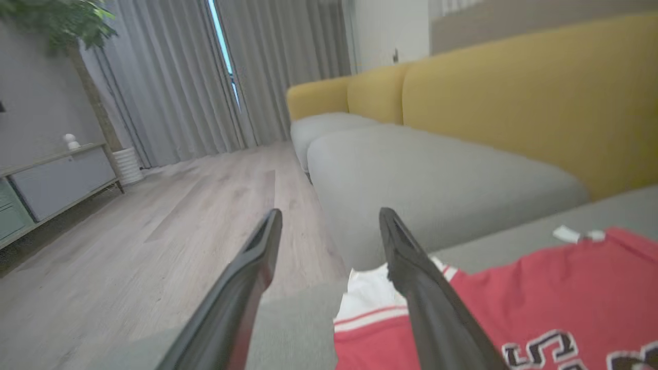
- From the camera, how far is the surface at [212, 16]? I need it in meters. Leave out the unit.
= 2.847
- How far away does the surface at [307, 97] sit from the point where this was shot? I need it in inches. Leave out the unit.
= 100.1
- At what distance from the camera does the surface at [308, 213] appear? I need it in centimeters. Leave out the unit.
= 135.2
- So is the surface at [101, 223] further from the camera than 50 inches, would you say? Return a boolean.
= True
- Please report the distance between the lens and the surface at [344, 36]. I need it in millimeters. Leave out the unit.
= 3193
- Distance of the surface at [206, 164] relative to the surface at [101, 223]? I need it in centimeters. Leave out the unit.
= 132.5
